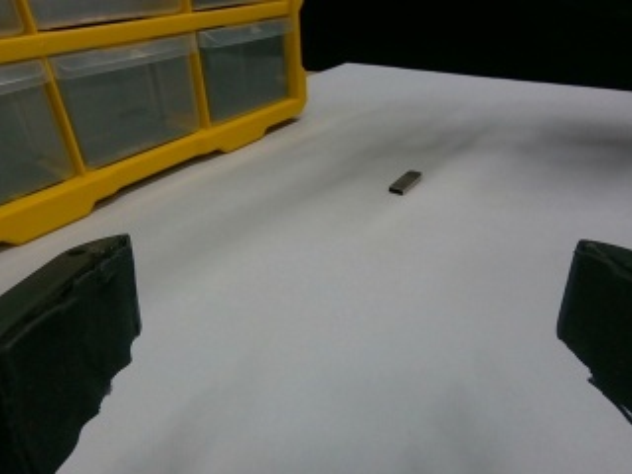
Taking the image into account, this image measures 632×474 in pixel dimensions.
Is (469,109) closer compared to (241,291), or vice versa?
(241,291)

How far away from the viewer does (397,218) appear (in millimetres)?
290

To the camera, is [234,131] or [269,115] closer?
[234,131]

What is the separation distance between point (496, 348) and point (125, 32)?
1.007 feet

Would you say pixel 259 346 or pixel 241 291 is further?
pixel 241 291

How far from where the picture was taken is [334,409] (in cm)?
16.5

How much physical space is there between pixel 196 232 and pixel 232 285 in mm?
66

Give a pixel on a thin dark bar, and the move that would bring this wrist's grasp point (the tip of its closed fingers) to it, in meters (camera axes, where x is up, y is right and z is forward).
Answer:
(403,182), offset (0.048, 0.059, 0.214)

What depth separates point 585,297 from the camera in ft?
0.270

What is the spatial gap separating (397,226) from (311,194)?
0.075 metres

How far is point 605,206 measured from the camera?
0.970 ft

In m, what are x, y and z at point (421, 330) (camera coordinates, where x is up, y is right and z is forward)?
(-0.044, 0.049, 0.200)

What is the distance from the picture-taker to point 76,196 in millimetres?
293

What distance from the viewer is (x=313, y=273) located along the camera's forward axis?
239 millimetres

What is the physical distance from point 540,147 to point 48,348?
41.7 centimetres

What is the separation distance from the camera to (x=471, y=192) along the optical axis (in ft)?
1.045

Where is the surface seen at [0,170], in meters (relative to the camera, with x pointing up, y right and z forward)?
(0.042, -0.199, 0.263)

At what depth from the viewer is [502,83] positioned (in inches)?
23.06
